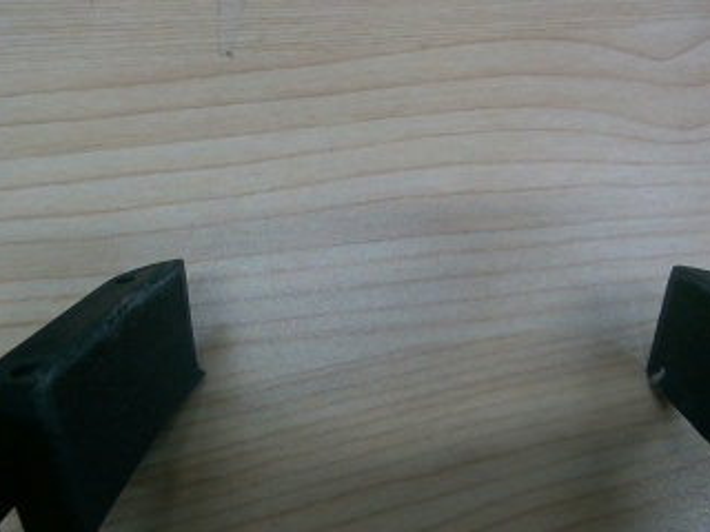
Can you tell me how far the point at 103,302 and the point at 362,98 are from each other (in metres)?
0.084

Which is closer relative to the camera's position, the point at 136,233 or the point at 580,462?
the point at 580,462

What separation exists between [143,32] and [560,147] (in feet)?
0.394

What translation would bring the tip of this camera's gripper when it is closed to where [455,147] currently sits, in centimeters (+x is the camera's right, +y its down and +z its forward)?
(1.0, -3.7, 0.6)

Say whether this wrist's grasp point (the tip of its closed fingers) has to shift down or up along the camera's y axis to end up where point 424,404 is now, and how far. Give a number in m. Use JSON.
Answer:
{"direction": "down", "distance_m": 0.019}

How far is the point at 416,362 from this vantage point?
0.317 ft

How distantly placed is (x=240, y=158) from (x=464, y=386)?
7.5 centimetres

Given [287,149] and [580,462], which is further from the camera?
[287,149]

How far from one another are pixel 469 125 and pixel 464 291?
46 mm

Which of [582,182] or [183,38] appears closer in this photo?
[582,182]

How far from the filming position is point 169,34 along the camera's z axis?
0.139 metres

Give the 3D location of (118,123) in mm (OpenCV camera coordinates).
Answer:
(-60, -37, 126)

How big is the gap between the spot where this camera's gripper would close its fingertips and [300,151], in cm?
4.6

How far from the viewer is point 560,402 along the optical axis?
0.092m

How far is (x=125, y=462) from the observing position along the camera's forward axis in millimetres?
69

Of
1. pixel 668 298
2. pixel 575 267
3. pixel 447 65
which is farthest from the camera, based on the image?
pixel 447 65

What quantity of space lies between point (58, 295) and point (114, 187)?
0.028m

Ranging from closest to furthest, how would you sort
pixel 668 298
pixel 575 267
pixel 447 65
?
1. pixel 668 298
2. pixel 575 267
3. pixel 447 65

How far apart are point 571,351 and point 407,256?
0.130 feet

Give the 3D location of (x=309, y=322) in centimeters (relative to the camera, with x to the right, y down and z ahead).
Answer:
(-0.9, 1.2, 10.1)

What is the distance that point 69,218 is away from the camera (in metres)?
0.114

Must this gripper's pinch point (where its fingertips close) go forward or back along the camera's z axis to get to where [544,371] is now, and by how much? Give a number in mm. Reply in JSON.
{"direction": "back", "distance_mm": 18}

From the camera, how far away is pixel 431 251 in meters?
0.107

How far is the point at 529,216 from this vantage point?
110 millimetres

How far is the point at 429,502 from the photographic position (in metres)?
0.086

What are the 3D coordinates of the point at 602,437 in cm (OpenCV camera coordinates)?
(4.7, 3.3, 8.9)

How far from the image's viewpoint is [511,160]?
0.117 m
